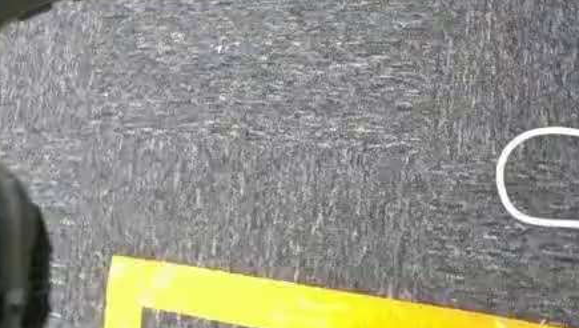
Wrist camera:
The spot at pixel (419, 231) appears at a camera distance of 65.0 cm.
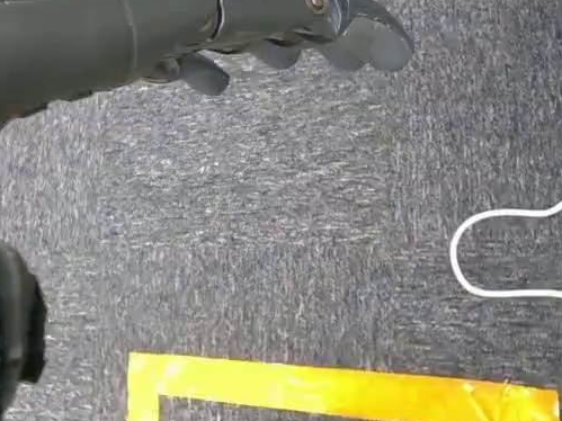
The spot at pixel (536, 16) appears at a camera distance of 60.6 cm.
